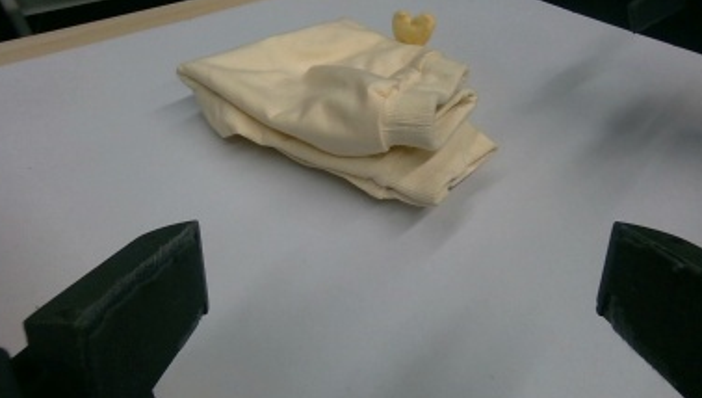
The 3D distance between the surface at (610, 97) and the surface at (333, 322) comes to 14 inches.
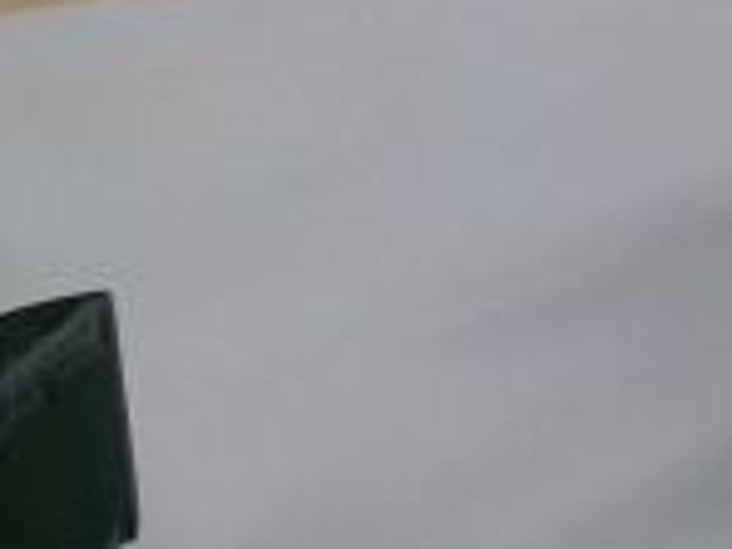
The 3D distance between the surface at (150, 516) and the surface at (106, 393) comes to 8 inches.
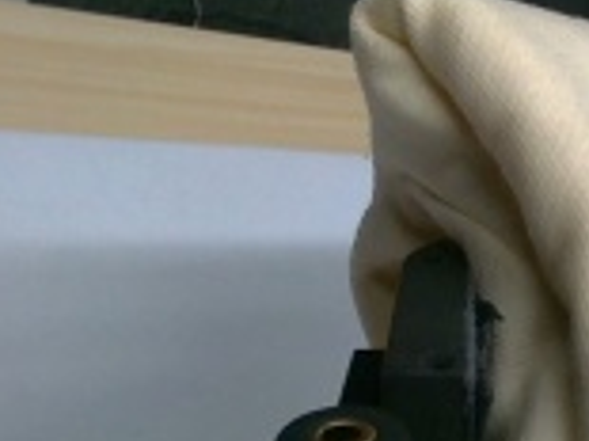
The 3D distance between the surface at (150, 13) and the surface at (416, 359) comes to 59 inches.
